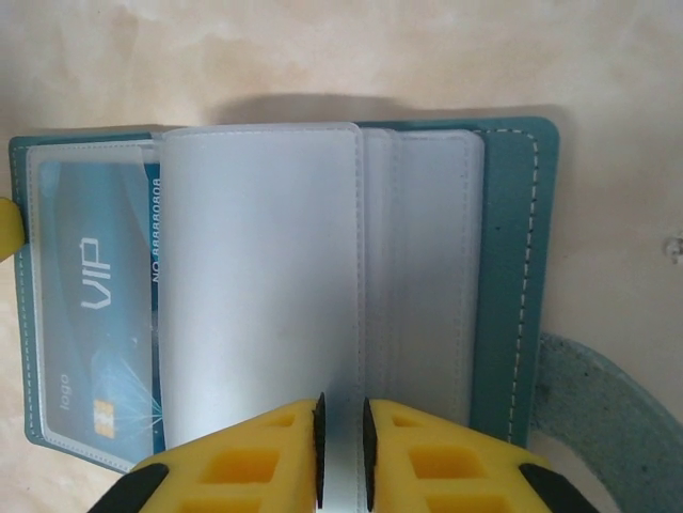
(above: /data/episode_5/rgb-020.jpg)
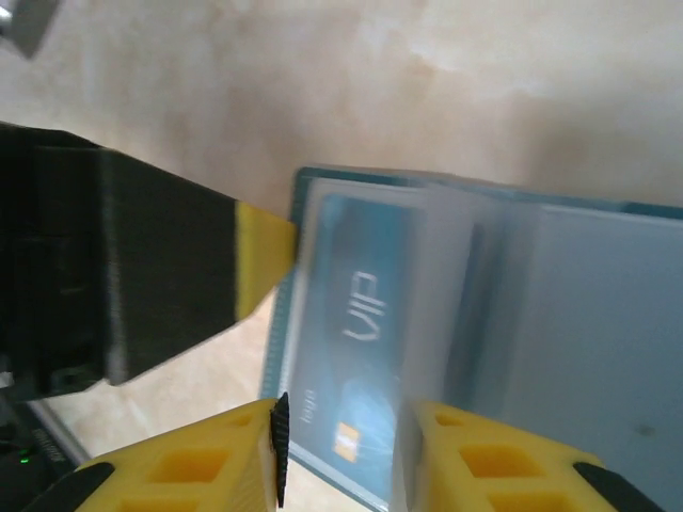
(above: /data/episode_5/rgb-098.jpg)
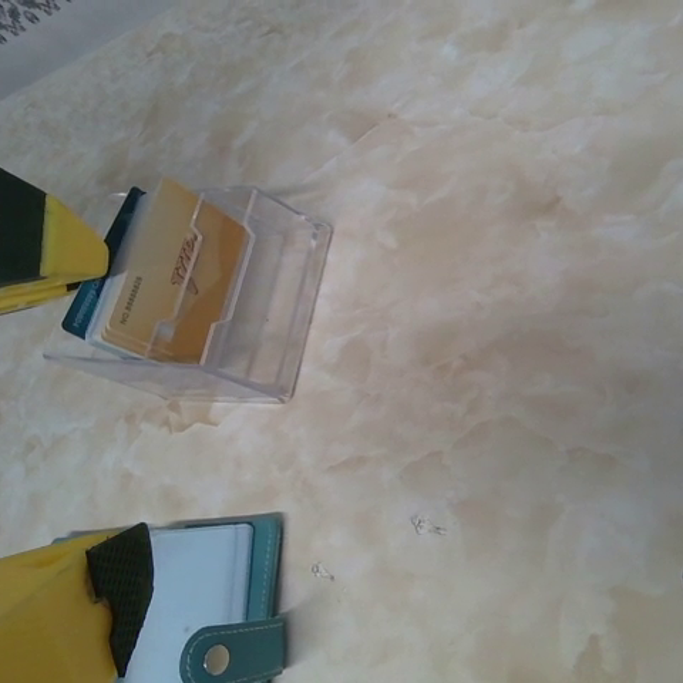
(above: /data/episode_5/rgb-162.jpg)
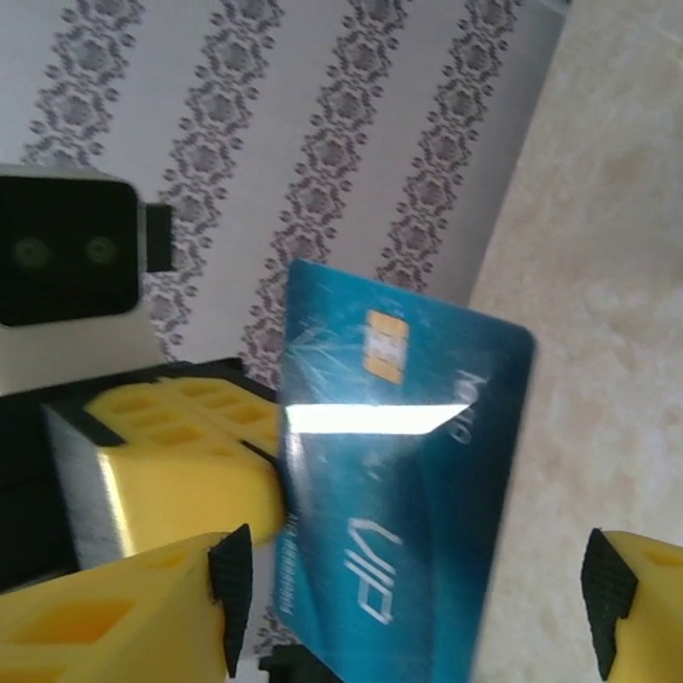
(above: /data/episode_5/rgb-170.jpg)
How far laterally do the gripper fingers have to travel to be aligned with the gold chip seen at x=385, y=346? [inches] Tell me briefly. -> Looks like 0.2 in left.
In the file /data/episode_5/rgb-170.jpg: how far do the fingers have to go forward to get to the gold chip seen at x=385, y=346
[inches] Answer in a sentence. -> It's 0.7 in.
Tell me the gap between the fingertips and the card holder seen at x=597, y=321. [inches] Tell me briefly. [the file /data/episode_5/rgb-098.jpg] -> About 2.4 in from the card holder seen at x=597, y=321.
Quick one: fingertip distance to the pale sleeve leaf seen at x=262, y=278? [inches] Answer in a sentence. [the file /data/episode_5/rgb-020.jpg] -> Distance is 1.4 in.
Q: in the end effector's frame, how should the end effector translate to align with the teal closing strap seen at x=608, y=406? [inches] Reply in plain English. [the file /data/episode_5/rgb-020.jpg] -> Needs 2.1 in right and 0.4 in up to point at the teal closing strap seen at x=608, y=406.
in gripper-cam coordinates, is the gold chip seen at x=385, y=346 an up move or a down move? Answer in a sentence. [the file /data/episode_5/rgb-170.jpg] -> Move up in the image.
